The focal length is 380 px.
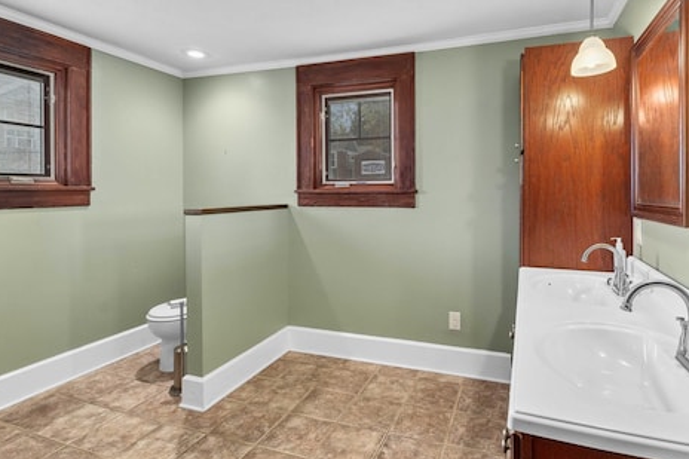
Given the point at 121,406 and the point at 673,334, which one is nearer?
the point at 673,334

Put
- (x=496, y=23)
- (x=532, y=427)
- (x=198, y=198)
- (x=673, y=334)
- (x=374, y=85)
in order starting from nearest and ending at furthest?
(x=532, y=427) < (x=673, y=334) < (x=496, y=23) < (x=374, y=85) < (x=198, y=198)

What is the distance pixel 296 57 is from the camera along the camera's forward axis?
295cm

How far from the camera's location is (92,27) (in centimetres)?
257

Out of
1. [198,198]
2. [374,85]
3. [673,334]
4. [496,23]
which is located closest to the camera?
[673,334]

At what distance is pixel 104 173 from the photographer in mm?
2945

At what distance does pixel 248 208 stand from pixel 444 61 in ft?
5.52

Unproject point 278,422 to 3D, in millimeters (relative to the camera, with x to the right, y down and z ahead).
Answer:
(-341, 1045, 2207)

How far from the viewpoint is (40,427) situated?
228 cm

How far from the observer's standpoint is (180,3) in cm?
220

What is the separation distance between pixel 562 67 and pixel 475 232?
1136 millimetres

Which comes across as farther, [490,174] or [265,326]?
[265,326]

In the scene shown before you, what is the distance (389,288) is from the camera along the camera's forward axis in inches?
112

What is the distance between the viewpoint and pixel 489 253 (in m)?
2.52

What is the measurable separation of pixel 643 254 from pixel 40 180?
11.4 ft

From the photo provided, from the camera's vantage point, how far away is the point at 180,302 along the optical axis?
2786 mm

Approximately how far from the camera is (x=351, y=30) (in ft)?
7.97

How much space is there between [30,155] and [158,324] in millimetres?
1323

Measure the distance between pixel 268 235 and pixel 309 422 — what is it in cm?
130

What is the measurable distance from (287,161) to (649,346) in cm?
261

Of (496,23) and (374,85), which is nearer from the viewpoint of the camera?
(496,23)

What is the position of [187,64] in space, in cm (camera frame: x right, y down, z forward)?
(-125, -135, 322)

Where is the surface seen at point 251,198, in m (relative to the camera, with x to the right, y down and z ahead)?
(-0.74, -0.27, 3.27)
